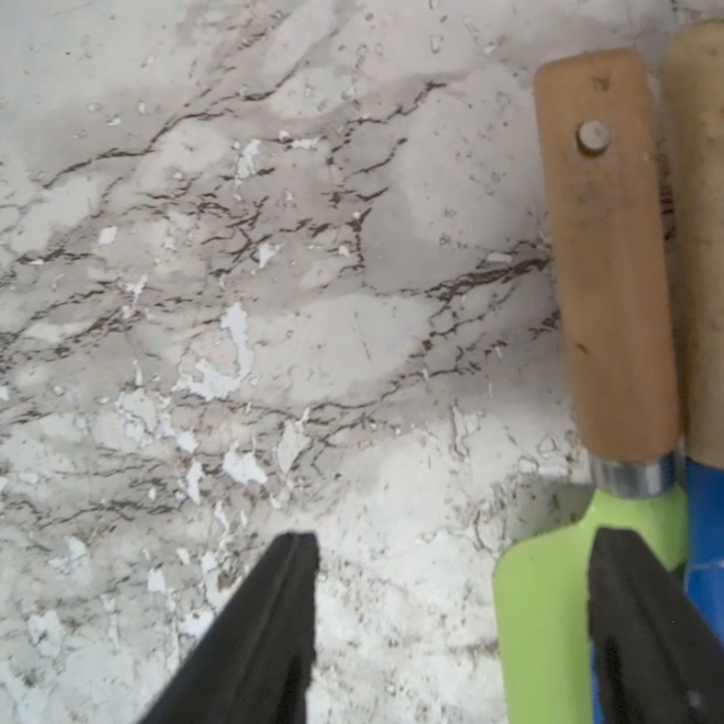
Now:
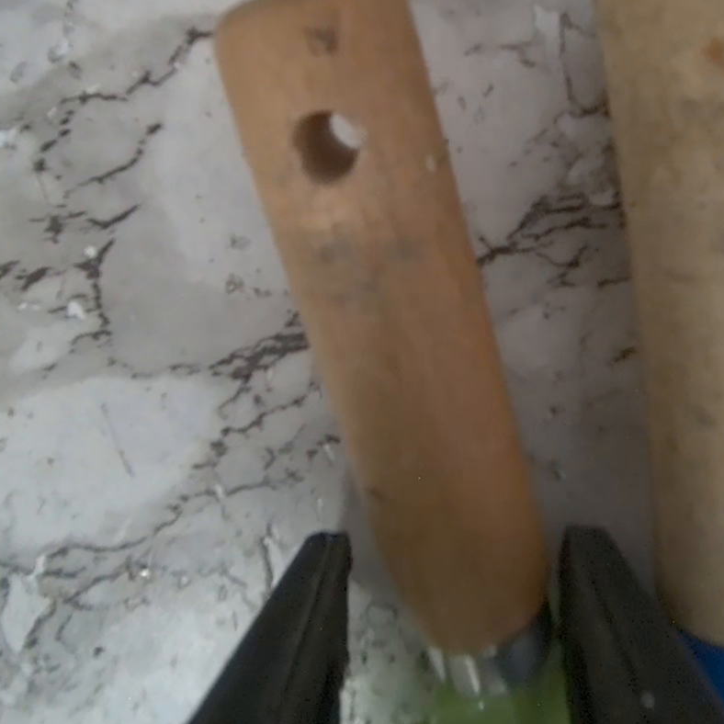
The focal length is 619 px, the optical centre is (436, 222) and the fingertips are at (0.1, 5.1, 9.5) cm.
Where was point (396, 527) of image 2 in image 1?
[594, 371]
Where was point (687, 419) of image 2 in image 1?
[705, 327]
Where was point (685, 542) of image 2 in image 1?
[702, 404]
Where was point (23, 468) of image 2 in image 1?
[301, 350]
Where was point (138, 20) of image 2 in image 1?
[398, 76]
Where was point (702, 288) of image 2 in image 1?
[715, 247]
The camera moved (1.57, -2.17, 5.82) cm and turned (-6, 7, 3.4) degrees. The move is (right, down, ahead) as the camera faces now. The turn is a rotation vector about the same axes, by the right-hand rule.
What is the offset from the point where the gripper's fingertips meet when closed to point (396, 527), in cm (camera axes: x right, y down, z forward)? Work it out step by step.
Same point in image 1: (594, 371)
Lens distortion: small
With the camera's turn undone = (594, 371) rotated by (6, -7, -3.4) degrees = (520, 294)
Disparity in y = 294 − 527 = -233 px
Pixels from centre = 294 − 222 = 72 px
Depth = (focal length × move down − pixels from centre × move ahead) / disparity = (619 × (-2.17) − 72 × 5.82) / (-233) = (-1343.23 − 419.04) / (-233) = -1762.27 / (-233) = 7.6 cm
Right of the camera ≈ -0.5 cm
Down from the camera ≈ 3.5 cm
Offset = (right, down, depth) − fingertips = (-0.5, 3.5, 7.6) − (0.1, 5.1, 9.5) = (-0.6, -1.6, -1.9) cm
Is that point where the fingertips would close? no
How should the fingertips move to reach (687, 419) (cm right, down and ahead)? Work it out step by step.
Same point in image 1: (705, 327)
Lens distortion: small
With the camera's turn undone = (705, 327) rotated by (6, -7, -3.4) degrees = (620, 245)
Disparity in y = 245 − 419 = -174 px
Pixels from centre = 245 − 222 = 23 px
Depth = (focal length × move down − pixels from centre × move ahead) / disparity = (619 × (-2.17) − 23 × 5.82) / (-174) = (-1343.23 − 133.86) / (-174) = -1477.09 / (-174) = 8.5 cm
Right of the camera ≈ 3.4 cm
Down from the camera ≈ 2.5 cm
Offset = (right, down, depth) − fingertips = (3.4, 2.5, 8.5) − (0.1, 5.1, 9.5) = (3.3, -2.6, -1.0) cm
Is that point where the fingertips would close? no
